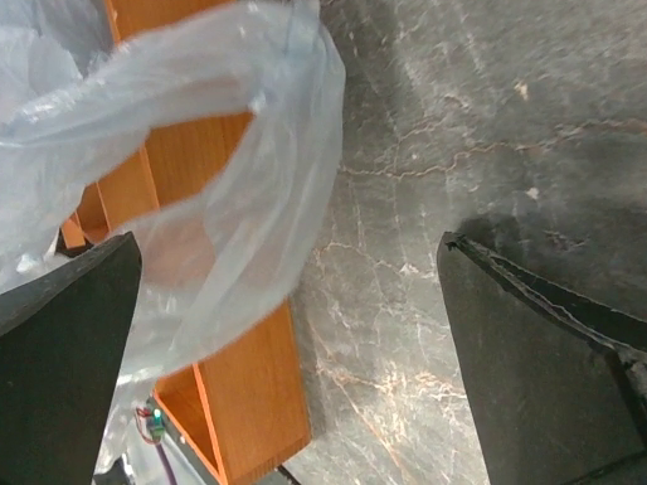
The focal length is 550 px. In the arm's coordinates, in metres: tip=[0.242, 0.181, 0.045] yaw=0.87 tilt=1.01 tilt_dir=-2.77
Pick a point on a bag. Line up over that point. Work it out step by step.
Bag: at (264, 107)
Going straight down, the gripper lands at: (390, 205)
Offset right in the picture: about -0.024 m
Offset up in the picture: about 0.031 m
Picture right, in the arm's axes = (cos(yaw), sin(yaw)) = (cos(0.87), sin(0.87)) = (0.645, 0.764)
Picture up, in the arm's axes = (-sin(yaw), cos(yaw)) = (-0.764, 0.645)
Move = offset right * picture right + offset up * picture up = -0.024 * (0.645, 0.764) + 0.031 * (-0.764, 0.645) = (-0.039, 0.002) m
New position = tip + move = (0.242, 0.181) + (-0.039, 0.002) = (0.203, 0.183) m
Distance to move = sqrt((-0.039)^2 + 0.002^2) = 0.039 m
Lined up to begin with (within 0.02 m)? 0.039 >= 0.02, so no
